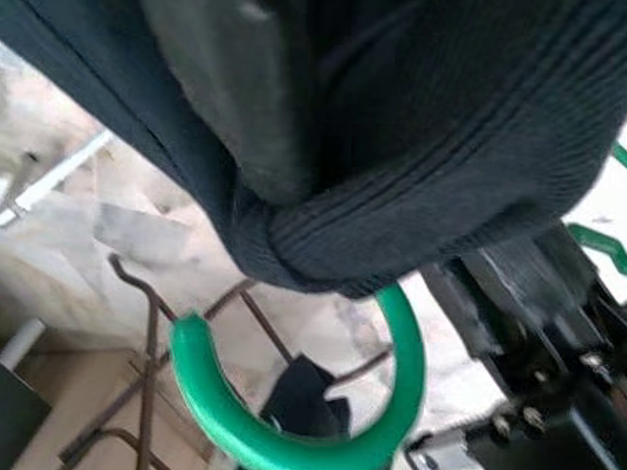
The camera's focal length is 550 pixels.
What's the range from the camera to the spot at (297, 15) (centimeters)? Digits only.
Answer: 7.9
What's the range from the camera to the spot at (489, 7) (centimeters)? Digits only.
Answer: 8.3
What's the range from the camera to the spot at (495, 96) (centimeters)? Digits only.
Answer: 8.0
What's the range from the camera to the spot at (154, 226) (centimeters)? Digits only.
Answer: 129.6
